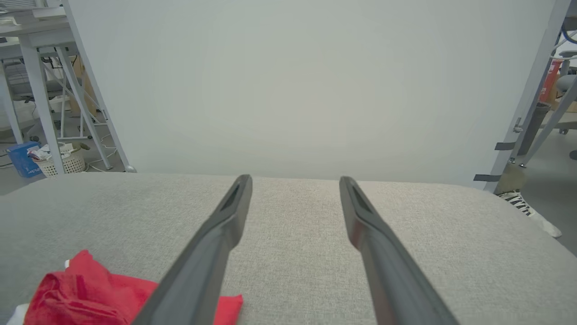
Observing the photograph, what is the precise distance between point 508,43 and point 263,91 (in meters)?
0.549

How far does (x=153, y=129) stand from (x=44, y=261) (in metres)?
0.526

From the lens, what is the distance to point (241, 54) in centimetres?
56.0

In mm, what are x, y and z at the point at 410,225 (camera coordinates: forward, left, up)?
(319, -179, -93)

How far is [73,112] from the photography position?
7.695 ft

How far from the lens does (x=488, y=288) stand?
0.746 feet

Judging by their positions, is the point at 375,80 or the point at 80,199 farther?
the point at 375,80

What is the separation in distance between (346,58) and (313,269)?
0.461 metres

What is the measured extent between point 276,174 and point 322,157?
0.157m

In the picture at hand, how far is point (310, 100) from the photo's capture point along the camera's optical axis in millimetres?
577

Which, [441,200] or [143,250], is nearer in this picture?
[143,250]

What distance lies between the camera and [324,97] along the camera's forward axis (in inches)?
22.29

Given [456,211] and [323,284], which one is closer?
[323,284]

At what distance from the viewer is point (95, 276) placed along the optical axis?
23.0 cm

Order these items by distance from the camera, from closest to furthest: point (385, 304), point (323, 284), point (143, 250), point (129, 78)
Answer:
point (385, 304) → point (323, 284) → point (143, 250) → point (129, 78)

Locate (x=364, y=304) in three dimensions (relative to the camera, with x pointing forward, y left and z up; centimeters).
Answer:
(21.9, -7.7, -14.2)

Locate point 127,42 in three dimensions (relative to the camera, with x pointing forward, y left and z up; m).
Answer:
(0.610, 0.449, 0.336)

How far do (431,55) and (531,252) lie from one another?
40.9cm

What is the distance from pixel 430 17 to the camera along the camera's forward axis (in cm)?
44.8

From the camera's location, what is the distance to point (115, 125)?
2.494 feet

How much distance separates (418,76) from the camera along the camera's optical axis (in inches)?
19.80

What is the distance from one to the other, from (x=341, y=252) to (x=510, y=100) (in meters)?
0.548

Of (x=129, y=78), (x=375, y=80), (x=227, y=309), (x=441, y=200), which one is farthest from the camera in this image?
(x=129, y=78)
